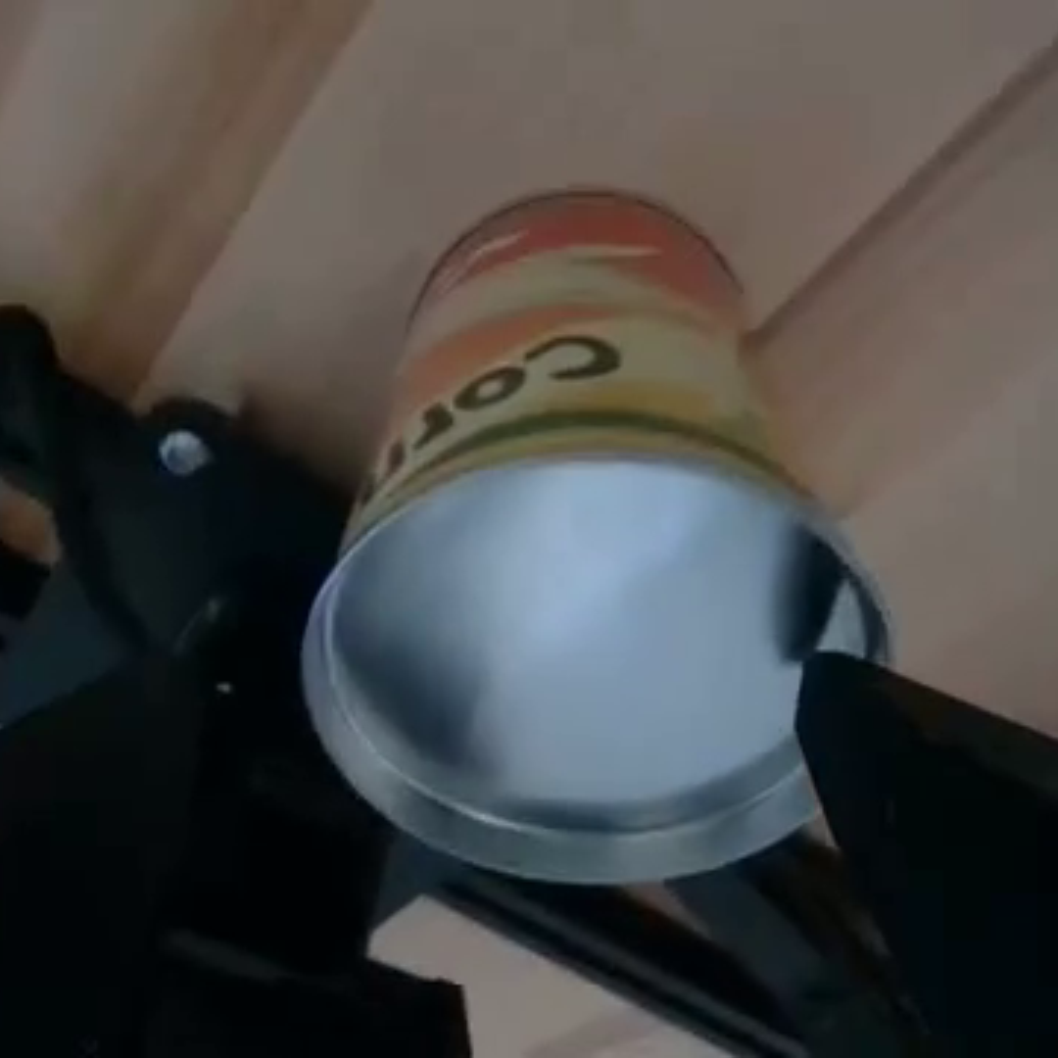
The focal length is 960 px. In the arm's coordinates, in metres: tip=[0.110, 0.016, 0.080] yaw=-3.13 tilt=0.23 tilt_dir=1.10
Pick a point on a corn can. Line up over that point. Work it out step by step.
Corn can: at (580, 559)
Where the gripper would land: (521, 673)
Gap right in the image ≈ 0.006 m
Gap up in the image ≈ 0.016 m
Image right, in the arm's axes = (cos(yaw), sin(yaw)) = (cos(-3.13), sin(-3.13)) = (-1.000, -0.012)
Image up, in the arm's axes = (-sin(yaw), cos(yaw)) = (0.012, -1.000)
Move = gap right × image right + gap up × image up = 0.006 × (-1.000, -0.012) + 0.016 × (0.012, -1.000) = (-0.006, -0.016) m
Goal = tip + move = (0.110, 0.016) + (-0.006, -0.016) = (0.104, 0.000) m
Distance to move = √((-0.006)² + (-0.016)²) = 0.017 m
Lined up already (within 0.02 m)? 0.017 < 0.02, so yes
